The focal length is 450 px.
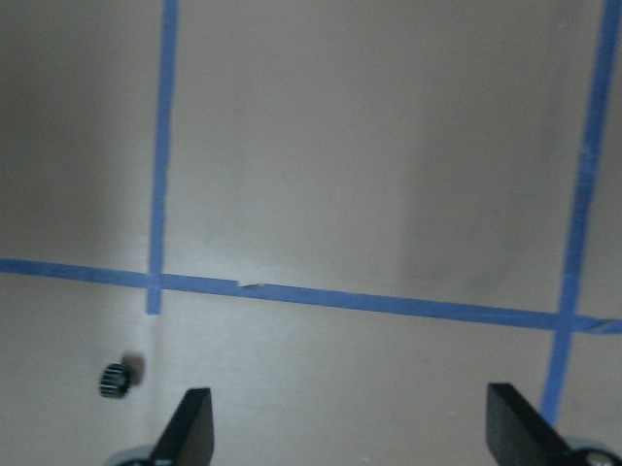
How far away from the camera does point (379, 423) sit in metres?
0.28

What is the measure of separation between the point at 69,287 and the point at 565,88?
0.32 m

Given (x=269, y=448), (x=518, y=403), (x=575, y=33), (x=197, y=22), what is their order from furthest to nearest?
(x=269, y=448), (x=197, y=22), (x=575, y=33), (x=518, y=403)

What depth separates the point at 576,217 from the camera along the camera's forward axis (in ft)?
0.81

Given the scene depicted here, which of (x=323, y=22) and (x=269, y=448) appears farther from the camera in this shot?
(x=269, y=448)

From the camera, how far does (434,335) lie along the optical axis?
0.870 feet

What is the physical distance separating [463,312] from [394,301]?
0.04 m

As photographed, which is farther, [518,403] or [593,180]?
[593,180]

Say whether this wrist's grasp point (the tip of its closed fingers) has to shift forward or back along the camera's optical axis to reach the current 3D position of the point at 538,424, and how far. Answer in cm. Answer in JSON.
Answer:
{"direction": "back", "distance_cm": 4.3}

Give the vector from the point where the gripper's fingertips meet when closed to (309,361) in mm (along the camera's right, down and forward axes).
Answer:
(-14, 22, 118)

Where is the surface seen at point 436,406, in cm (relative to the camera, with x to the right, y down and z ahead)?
(7.4, 10.4, 27.0)

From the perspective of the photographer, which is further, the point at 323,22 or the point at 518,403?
the point at 323,22

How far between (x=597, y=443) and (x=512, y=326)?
0.276 ft

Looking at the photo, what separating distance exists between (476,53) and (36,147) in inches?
10.76

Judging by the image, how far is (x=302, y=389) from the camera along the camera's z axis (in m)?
0.28

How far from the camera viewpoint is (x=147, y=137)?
278 millimetres

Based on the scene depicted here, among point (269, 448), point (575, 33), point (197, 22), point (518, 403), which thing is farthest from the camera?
point (269, 448)

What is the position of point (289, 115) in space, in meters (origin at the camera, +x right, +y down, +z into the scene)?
(-0.014, -0.069, 0.263)

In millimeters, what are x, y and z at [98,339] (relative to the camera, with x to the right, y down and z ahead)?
(-142, 70, 298)

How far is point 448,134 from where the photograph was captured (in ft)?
0.82

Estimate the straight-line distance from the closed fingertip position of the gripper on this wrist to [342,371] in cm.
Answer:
11.9

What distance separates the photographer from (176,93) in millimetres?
272

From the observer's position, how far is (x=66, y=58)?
28.0cm

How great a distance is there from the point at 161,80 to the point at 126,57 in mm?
26

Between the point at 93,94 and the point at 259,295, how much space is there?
16.1cm

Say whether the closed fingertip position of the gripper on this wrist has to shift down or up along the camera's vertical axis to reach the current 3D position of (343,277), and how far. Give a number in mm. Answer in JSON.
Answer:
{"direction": "up", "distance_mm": 31}

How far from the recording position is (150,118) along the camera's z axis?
0.906 feet
